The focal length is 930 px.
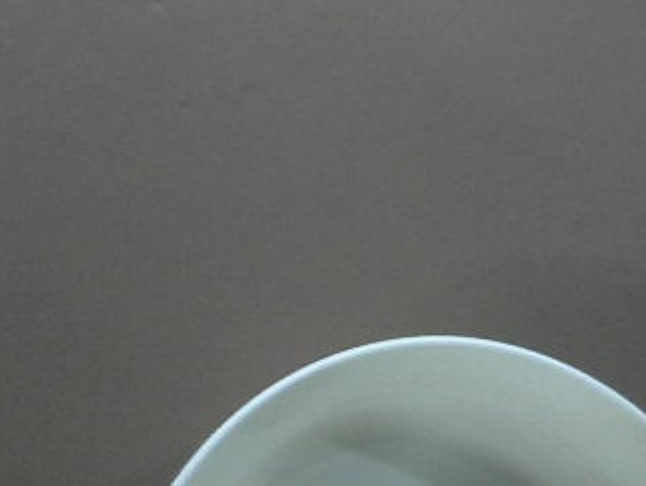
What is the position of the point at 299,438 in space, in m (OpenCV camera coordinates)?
(-0.005, 0.043, 0.211)

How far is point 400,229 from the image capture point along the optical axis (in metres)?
0.233

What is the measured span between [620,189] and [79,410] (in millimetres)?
145

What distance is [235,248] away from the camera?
0.226m

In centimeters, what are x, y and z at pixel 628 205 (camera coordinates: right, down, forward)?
(7.9, -1.0, 24.4)

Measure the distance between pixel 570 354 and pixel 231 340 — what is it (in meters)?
0.083

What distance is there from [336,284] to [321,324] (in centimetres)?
1.0

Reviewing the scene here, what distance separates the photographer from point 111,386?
0.704 ft

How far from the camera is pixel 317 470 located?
21.6cm

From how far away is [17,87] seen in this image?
227 millimetres

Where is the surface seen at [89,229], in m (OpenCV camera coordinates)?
(-0.056, -0.003, 0.222)

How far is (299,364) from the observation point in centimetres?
22.3

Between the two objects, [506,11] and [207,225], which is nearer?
[207,225]

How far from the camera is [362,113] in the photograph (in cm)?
23.9

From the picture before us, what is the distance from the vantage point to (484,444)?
220 mm

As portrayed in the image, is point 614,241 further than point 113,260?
Yes

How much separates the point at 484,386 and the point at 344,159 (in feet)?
0.222

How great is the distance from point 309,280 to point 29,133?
3.04 inches

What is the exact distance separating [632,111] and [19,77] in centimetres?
16.0

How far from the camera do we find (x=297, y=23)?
242 millimetres

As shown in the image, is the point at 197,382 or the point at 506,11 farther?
the point at 506,11
